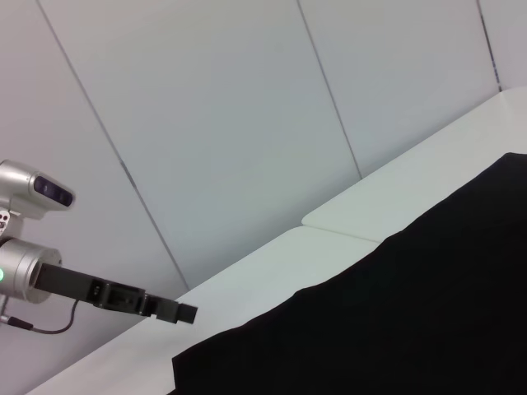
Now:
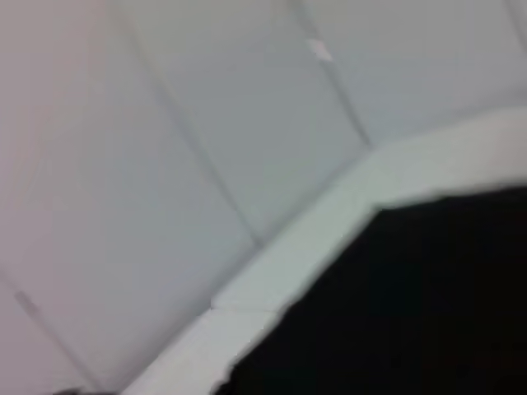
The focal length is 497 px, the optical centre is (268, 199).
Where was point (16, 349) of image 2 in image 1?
[105, 219]
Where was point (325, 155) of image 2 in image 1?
[445, 91]
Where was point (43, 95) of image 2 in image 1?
out of view
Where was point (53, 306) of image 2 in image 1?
[145, 186]
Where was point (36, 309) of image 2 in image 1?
[129, 186]
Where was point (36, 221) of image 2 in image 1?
[142, 99]
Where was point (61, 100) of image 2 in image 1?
out of view
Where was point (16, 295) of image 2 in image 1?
[113, 168]
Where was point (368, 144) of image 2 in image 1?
[495, 87]
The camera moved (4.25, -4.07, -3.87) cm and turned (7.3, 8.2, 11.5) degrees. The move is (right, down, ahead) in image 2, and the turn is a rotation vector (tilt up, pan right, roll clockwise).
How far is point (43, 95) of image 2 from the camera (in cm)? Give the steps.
Match in image 1: out of view, so can't triangulate
Depth ≈ 78.8 cm
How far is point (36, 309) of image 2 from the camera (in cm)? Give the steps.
Match in image 1: (129, 186)
Lens distortion: small
Corrected for the turn = (129, 186) rotated by (-7.3, -8.2, -11.5) degrees = (54, 287)
Disparity in y = 287 - 309 = -22 px
Pixels from centre = 287 - 199 = 88 px
Depth = (focal length × move down - pixels from centre × move ahead) / disparity = (497 × (-4.07) - 88 × (-3.87)) / (-22) = (-2022.79 - (-340.56)) / (-22) = -1682.23 / (-22) = 76.5 cm
